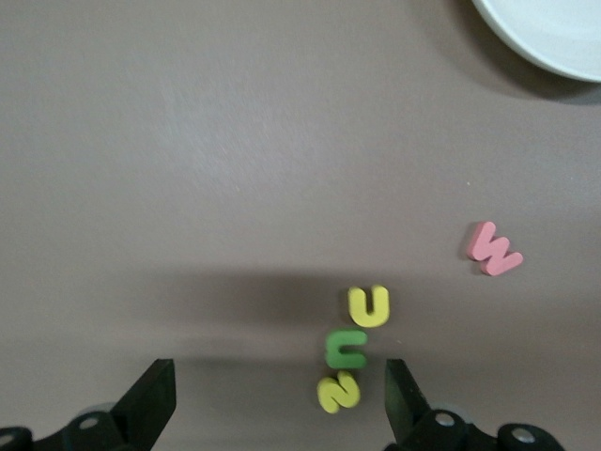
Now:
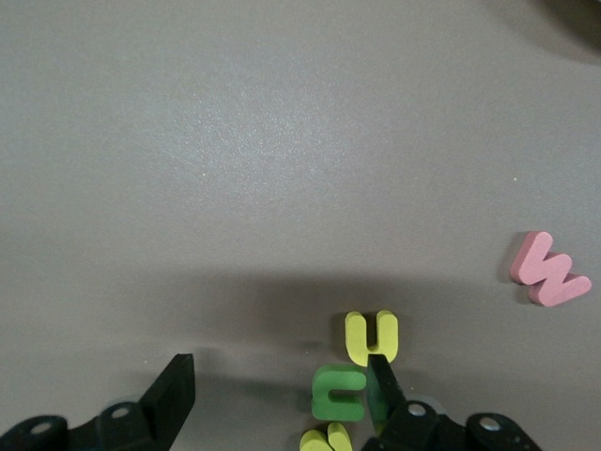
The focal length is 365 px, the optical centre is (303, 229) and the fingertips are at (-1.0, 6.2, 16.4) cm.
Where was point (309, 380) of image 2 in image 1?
[323, 339]
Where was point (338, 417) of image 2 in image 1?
[347, 365]
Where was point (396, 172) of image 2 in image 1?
[380, 179]
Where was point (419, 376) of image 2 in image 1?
[405, 332]
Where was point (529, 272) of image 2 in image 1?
[480, 251]
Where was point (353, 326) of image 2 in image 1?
[355, 298]
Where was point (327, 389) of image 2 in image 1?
[337, 345]
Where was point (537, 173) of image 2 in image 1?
[484, 178]
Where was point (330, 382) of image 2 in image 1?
[339, 340]
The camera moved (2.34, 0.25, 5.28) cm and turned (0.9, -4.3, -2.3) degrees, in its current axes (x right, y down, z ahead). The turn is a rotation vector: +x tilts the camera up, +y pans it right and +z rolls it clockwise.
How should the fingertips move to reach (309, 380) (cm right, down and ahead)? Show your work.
Match in image 1: (323, 339)
Lens distortion: small
Without the rotation = (323, 339) rotated by (-0.9, 4.3, 2.3) degrees = (346, 347)
Shift in x = 346 - 309 = 37 px
Pixels from centre = 346 - 303 = 43 px
Depth = (focal length × move right - pixels from centre × move ahead) / shift = (365 × 2.34 - 43 × 5.28) / 37 = (854.1 - 227.04) / 37 = 627.06 / 37 = 16.9 cm
Right of the camera = (x - centre x) × depth / focal length = (309 - 303) × 16.9 / 365 = 0.3 cm
Down from the camera = (y - centre y) × depth / focal length = (380 - 229) × 16.9 / 365 = 7.0 cm
From the fingertips = (right, down, depth) - fingertips = (0.3, 7.0, 16.9) - (-1.0, 6.2, 16.4) = (1.3, 0.8, 0.5) cm
Is that point where the fingertips would close? yes
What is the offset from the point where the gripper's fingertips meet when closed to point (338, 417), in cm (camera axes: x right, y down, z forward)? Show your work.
Match in image 1: (347, 365)
Lens distortion: small
Without the rotation = (347, 365) rotated by (-0.9, 4.3, 2.3) degrees = (370, 375)
Shift in y = 375 - 417 = -42 px
Pixels from centre = 375 - 229 = 146 px
Depth = (focal length × move down - pixels from centre × move ahead) / shift = (365 × 0.25 - 146 × 5.28) / (-42) = (91.25 - 770.88) / (-42) = -679.63 / (-42) = 16.2 cm
Right of the camera = (x - centre x) × depth / focal length = (338 - 303) × 16.2 / 365 = 1.6 cm
Down from the camera = (y - centre y) × depth / focal length = (417 - 229) × 16.2 / 365 = 8.3 cm
From the fingertips = (right, down, depth) - fingertips = (1.6, 8.3, 16.2) - (-1.0, 6.2, 16.4) = (2.6, 2.1, -0.2) cm
Is that point where the fingertips would close? no
